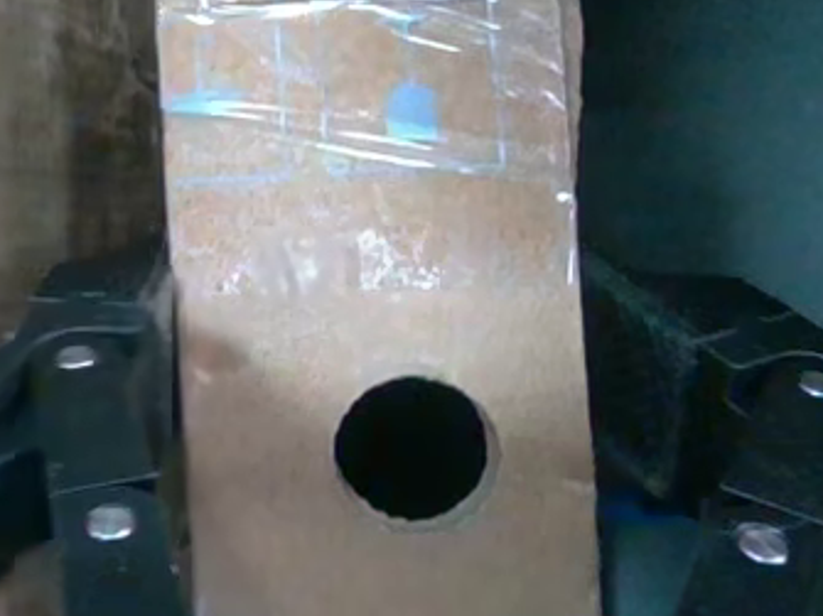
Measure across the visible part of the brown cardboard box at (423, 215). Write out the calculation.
Real size: about 5.2 cm
Edge pixels: (169, 228), (572, 209)
Size in pixels = sqrt((572 - 169)^2 + (228 - 209)^2) = 403 px
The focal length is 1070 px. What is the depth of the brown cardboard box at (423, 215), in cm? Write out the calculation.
Distance = focal length * real size / size in pixels = 1070 * 5.2 / 403 = 13.8 cm
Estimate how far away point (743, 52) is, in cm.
31.4
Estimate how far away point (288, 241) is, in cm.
13.9
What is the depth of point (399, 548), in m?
0.137
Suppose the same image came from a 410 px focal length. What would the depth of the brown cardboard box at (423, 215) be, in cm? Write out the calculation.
Distance = focal length * real size / size in pixels = 410 * 5.2 / 403 = 5.3 cm
